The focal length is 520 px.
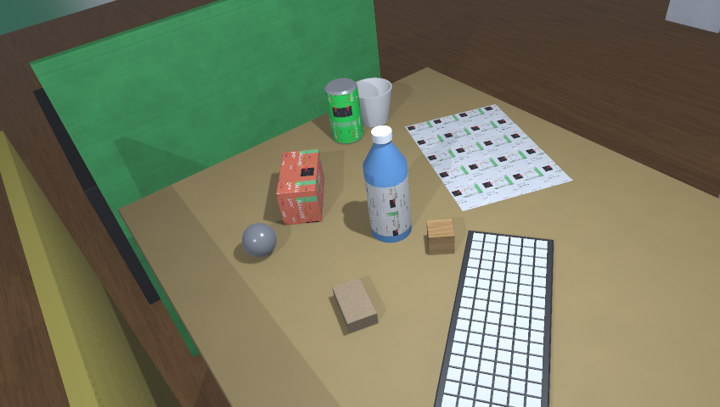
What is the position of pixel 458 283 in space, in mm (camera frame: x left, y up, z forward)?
(-143, -117, 765)

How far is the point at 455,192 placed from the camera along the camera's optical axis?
0.940 metres

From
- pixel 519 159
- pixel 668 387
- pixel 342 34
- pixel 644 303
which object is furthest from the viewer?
pixel 342 34

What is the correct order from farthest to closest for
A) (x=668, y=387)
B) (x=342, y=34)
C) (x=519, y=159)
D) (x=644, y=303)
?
(x=342, y=34) → (x=519, y=159) → (x=644, y=303) → (x=668, y=387)

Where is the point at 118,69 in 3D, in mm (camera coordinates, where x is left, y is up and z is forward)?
(511, 283, 1110)

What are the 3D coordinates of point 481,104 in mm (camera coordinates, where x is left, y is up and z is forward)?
(-269, 218, 1158)

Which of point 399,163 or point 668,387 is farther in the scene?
point 399,163

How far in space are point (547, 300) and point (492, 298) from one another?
7.3 centimetres

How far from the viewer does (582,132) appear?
2324 mm

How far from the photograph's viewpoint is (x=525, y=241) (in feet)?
2.650

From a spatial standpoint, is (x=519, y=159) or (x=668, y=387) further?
(x=519, y=159)

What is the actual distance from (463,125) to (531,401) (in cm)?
63.2

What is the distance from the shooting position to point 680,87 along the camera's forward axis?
8.239 feet

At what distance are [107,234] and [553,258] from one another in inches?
75.32

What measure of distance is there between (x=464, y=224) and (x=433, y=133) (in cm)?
28.3

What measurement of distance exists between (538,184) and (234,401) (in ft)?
2.017

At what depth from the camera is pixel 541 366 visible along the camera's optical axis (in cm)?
64.5

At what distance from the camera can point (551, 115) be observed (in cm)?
245.4

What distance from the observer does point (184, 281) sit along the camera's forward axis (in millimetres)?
848

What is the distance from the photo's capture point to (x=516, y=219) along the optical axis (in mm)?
871

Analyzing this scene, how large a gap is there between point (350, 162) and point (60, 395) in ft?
4.070

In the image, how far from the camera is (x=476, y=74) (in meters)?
2.844
